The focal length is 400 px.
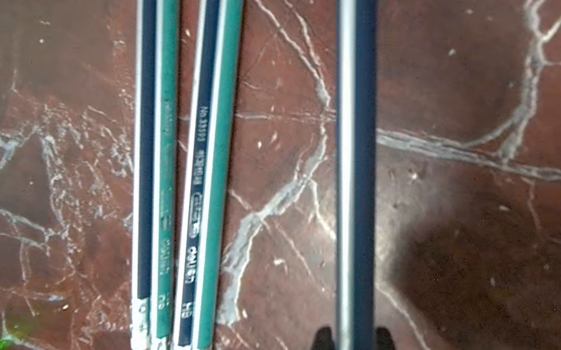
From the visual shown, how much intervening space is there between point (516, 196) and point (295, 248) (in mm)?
69

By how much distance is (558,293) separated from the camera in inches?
3.80

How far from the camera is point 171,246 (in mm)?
160

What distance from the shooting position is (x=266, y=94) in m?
0.132

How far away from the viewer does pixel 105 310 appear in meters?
0.188

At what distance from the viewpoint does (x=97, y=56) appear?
0.169 metres

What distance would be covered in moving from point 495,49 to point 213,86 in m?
0.086

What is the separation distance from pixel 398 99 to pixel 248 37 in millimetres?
54

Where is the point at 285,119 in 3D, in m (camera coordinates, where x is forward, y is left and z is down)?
(0.130, -0.002, -0.017)

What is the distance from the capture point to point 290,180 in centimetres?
13.3

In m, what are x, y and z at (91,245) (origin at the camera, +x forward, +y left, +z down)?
(0.187, 0.075, 0.025)

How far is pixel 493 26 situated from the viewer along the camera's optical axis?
9.3 cm

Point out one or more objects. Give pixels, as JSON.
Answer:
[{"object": "dark blue pencil", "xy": [359, 11]}]

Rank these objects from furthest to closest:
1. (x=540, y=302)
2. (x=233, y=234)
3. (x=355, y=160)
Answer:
(x=233, y=234) → (x=540, y=302) → (x=355, y=160)

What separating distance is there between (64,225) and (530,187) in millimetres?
181

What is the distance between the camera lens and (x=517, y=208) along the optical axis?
0.098 m

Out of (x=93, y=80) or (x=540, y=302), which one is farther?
(x=93, y=80)
